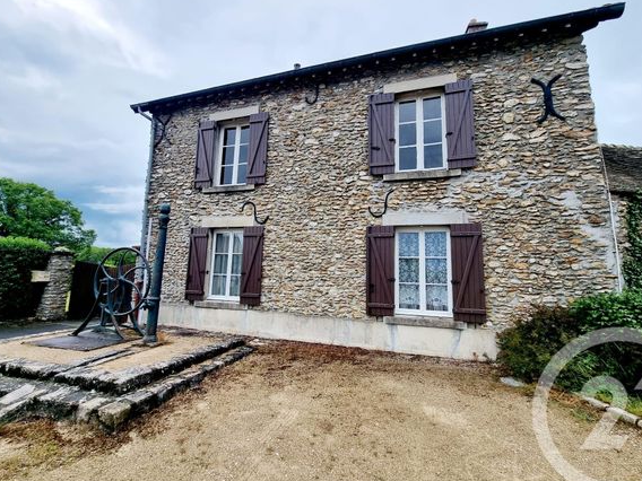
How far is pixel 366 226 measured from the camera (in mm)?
5927

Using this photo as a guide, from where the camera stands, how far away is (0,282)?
7.53 m

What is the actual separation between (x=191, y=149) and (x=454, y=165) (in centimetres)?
607

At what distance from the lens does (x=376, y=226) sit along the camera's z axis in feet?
19.2

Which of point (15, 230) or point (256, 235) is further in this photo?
point (15, 230)

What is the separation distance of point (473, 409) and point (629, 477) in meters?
1.18

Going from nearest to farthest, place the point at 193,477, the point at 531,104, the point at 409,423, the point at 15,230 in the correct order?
the point at 193,477 → the point at 409,423 → the point at 531,104 → the point at 15,230

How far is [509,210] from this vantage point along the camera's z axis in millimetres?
5264

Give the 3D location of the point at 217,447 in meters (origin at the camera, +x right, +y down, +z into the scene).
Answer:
(-0.85, 1.69, 2.47)

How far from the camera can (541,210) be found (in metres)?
5.12

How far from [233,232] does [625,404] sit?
22.1ft

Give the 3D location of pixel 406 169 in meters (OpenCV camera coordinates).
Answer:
(1.68, -1.40, 6.00)

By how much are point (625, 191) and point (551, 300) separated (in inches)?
98.4

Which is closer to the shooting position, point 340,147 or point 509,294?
point 509,294

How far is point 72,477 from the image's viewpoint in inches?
82.6

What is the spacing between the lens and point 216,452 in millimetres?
2408

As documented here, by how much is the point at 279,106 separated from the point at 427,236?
440cm

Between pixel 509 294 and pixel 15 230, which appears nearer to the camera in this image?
pixel 509 294

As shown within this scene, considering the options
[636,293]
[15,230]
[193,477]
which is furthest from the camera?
[15,230]

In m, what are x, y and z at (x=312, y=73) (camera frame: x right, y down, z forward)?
(-0.19, -3.64, 6.57)

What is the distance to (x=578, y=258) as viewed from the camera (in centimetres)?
489

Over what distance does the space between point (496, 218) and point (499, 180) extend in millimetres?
692

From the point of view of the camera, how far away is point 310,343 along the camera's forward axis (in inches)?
231
